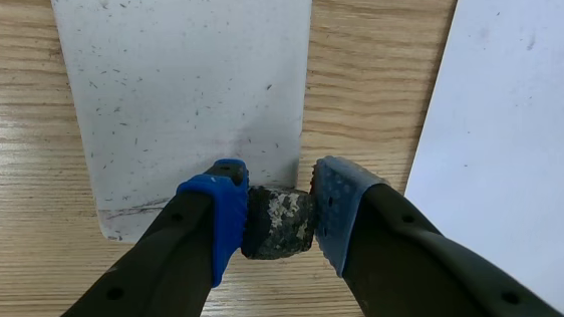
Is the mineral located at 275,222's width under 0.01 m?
No.
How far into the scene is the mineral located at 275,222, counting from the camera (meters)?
0.125
